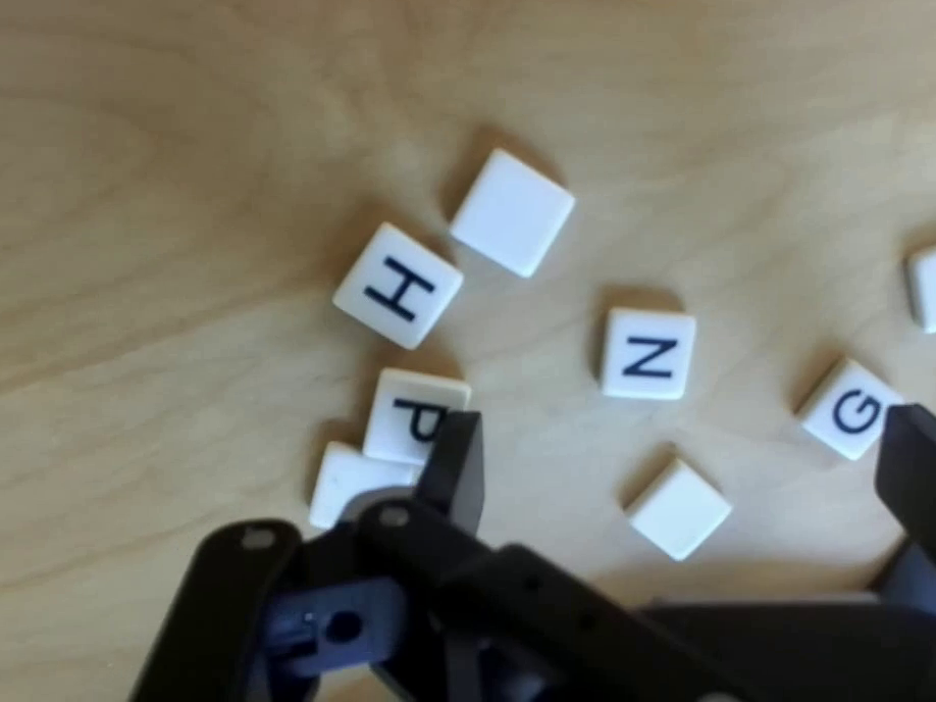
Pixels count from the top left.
**Question:** What's the distance from my viewpoint to the blank-faced tile?
[1] 257 mm
[2] 173 mm
[3] 116 mm
**Answer:** [2]

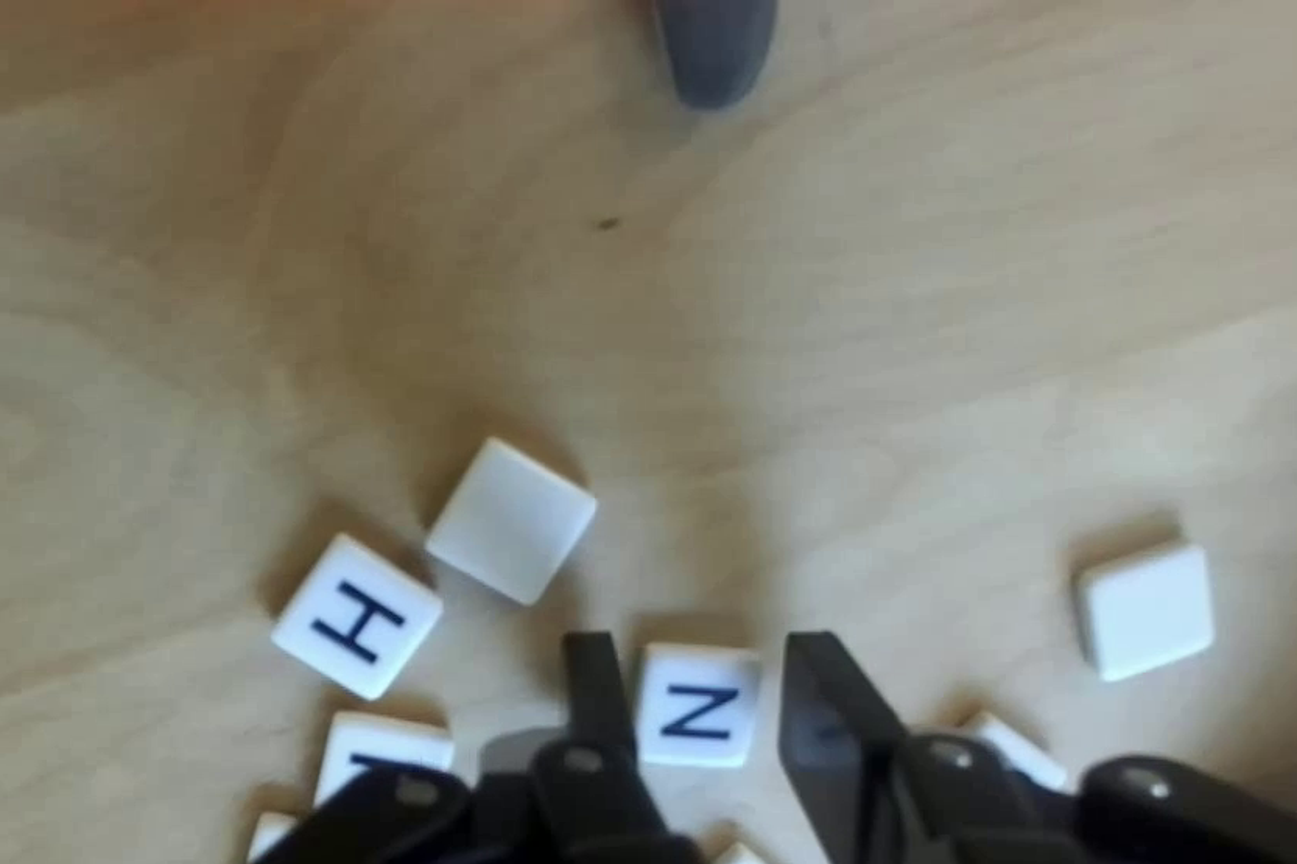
**Question:** What's the distance from my viewpoint to the plain tile?
[1] 75 mm
[2] 161 mm
[3] 346 mm
**Answer:** [2]

